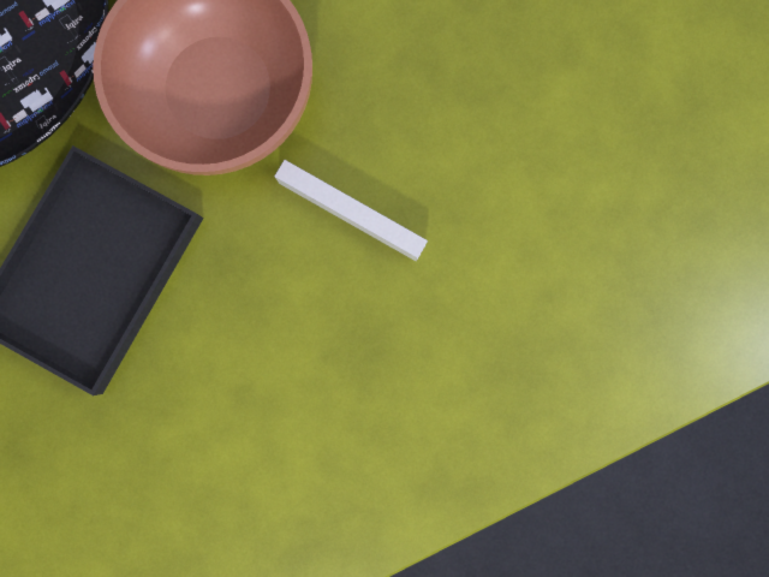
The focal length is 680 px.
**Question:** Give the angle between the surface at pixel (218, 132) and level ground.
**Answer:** About 1 degree.

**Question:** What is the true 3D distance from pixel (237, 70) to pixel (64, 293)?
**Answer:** About 7.4in.

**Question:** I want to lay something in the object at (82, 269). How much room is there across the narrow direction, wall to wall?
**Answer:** About 3.4in.

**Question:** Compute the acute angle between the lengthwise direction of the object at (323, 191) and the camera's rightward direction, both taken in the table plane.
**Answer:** About 30 degrees.

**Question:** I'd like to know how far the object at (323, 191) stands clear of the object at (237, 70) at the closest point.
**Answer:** About 0.3in.

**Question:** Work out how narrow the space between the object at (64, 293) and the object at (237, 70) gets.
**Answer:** About 0.7in.

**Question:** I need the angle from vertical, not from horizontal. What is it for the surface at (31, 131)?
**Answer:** About 60 degrees.

